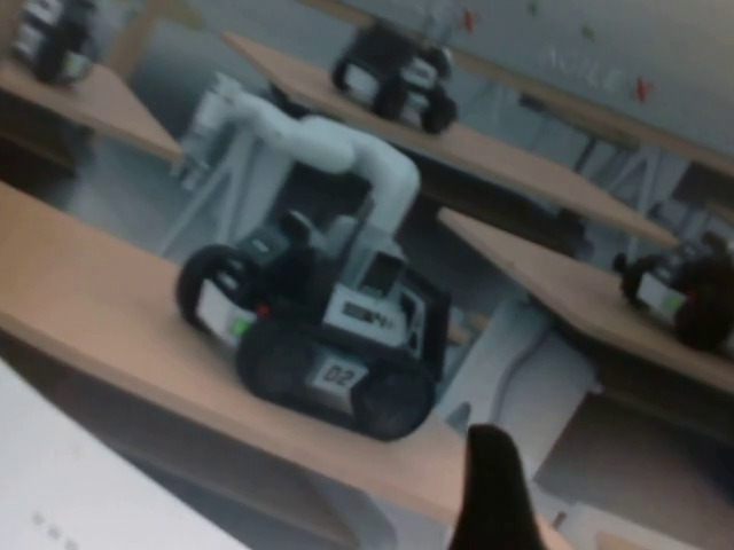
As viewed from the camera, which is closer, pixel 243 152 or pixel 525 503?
pixel 525 503

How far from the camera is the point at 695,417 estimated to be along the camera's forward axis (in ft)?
0.418

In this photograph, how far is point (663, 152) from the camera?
128mm

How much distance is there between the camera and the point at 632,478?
0.429ft

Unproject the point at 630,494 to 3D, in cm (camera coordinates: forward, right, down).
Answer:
(13.1, 4.9, 3.8)

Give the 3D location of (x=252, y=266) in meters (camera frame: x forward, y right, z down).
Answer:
(0.151, -0.024, -0.005)

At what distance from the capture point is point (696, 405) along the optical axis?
12.7 cm

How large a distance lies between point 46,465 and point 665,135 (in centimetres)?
15.5

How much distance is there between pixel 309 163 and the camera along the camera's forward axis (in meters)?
0.147

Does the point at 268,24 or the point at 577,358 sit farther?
the point at 268,24

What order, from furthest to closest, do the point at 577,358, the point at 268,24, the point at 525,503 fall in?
the point at 268,24
the point at 577,358
the point at 525,503

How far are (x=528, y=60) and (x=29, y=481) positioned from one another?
0.150 meters

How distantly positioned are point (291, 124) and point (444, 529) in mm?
89

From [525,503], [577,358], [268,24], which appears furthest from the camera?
[268,24]

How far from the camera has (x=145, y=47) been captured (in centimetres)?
16.4

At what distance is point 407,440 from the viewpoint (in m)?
0.140

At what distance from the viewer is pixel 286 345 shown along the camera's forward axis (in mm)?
148

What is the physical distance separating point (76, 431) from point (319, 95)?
9.7 centimetres

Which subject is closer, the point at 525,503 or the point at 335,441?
the point at 525,503

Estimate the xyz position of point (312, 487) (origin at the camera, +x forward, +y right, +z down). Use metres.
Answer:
(0.146, -0.011, 0.041)

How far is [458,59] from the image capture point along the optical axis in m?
0.138

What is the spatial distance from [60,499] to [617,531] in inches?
4.93

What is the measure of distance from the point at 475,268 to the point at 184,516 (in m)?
0.085
